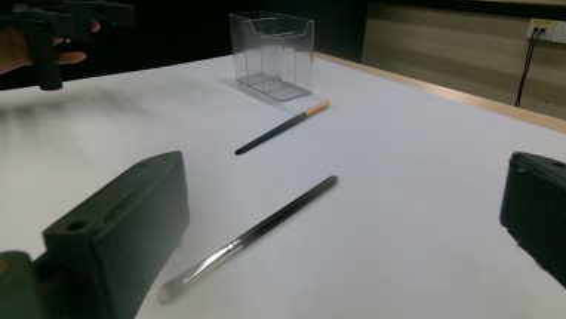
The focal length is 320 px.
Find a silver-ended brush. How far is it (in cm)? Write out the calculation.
Position in the image: (254, 233)
Opposite edges: (159, 298), (334, 175)
Size in pixels = √((334 − 159)² + (298 − 175)²) = 214 px
Actual size ≈ 15.3 cm
Distance from the camera = focal length × actual size ÷ size in pixels = 320 × 15.3 ÷ 214 = 22.9 cm
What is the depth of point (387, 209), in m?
0.247
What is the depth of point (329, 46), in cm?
131.4
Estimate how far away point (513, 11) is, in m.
1.186
